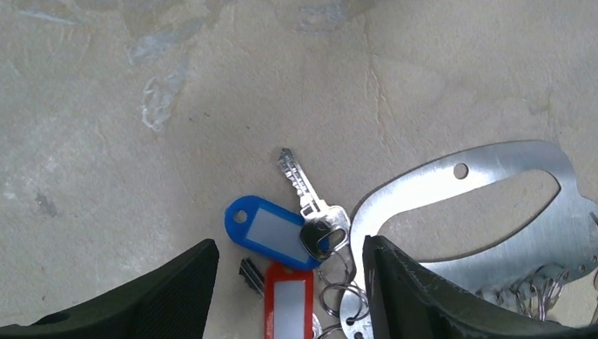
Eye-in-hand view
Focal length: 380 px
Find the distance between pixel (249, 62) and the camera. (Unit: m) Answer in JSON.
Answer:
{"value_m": 0.162}
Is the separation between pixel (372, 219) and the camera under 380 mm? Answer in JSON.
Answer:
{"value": true}
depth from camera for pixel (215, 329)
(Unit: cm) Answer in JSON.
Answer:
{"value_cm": 16.9}
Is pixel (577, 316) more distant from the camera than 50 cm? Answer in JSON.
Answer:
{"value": false}
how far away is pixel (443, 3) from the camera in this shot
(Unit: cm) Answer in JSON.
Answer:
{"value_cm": 17.1}
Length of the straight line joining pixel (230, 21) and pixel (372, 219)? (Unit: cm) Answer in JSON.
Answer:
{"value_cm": 10.7}
